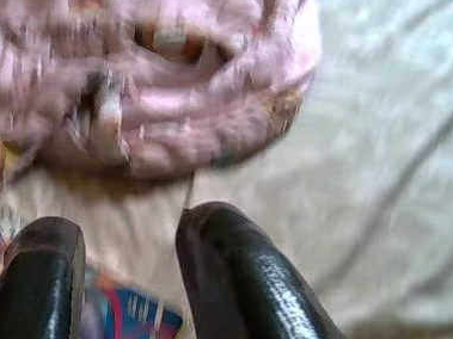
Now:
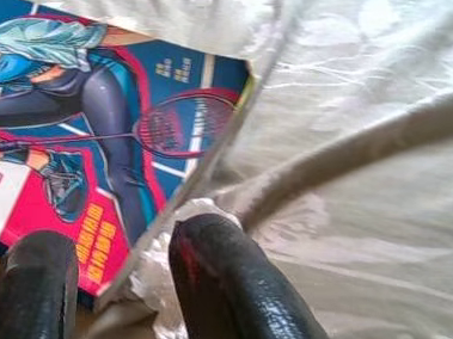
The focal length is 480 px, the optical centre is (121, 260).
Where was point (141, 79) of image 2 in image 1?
[117, 316]
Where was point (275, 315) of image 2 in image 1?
on the gripper
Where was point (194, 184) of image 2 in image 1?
out of view
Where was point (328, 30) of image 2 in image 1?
hidden
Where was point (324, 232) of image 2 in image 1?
out of view
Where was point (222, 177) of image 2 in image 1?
out of view
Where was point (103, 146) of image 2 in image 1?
out of view
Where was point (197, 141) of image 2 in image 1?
out of view
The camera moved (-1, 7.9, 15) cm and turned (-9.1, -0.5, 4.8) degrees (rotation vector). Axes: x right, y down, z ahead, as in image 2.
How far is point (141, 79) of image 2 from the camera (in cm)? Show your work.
In image 1: (117, 316)
Lens distortion: small
Without the rotation = (117, 316) rotated by (9.1, 0.5, -4.8) degrees = (123, 240)
Shift in y = 240 - 79 = 161 px
Pixels from centre = 240 - 260 = -20 px
Depth = (focal length * move down - pixels from centre * move ahead) / shift = (480 * 7.9 - (-20) * 15) / 161 = (3792 - (-300)) / 161 = 4092 / 161 = 25.4 cm
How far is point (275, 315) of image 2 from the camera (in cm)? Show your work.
In image 1: it moves with the camera, so can't triangulate
Depth ≈ 6.2 cm
